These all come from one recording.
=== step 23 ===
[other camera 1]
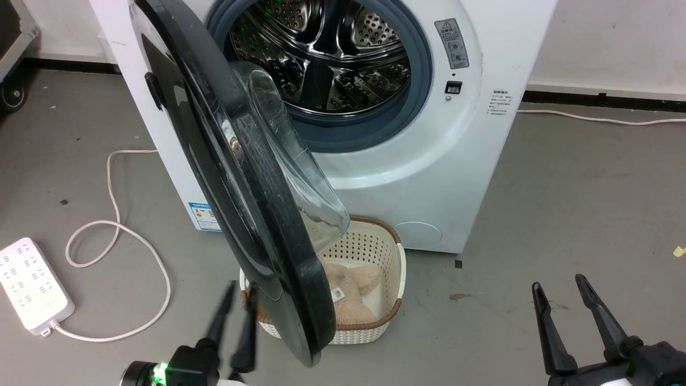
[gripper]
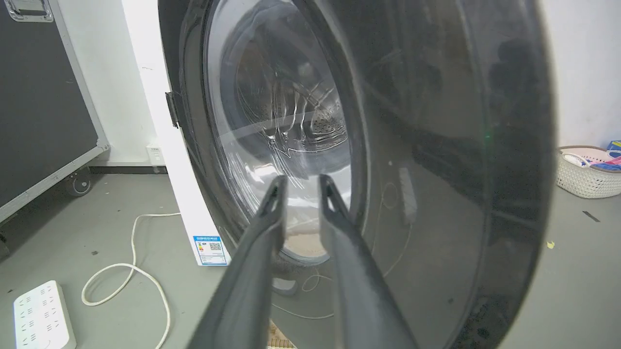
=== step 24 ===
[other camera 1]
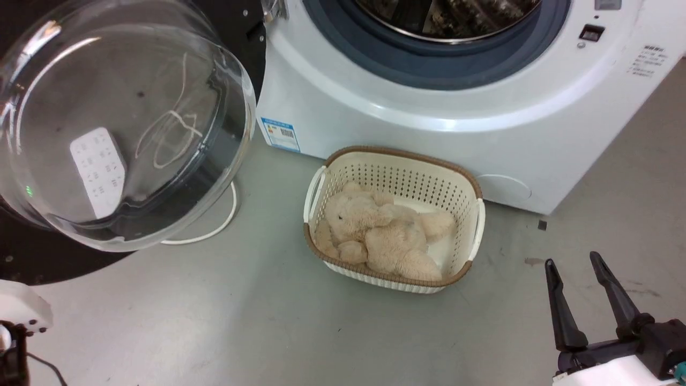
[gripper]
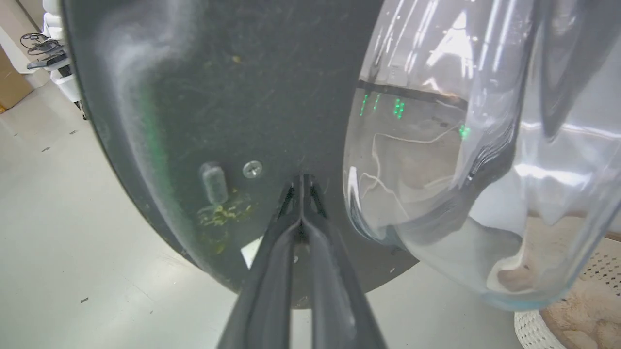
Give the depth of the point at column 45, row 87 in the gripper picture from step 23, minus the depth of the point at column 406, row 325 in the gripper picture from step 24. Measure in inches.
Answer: 12 inches
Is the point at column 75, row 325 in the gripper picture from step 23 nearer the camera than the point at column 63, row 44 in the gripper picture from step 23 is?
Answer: yes
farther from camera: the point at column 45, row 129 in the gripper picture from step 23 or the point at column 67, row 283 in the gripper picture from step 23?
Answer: the point at column 45, row 129 in the gripper picture from step 23
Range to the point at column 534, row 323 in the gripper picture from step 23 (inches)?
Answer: approximately 21 inches
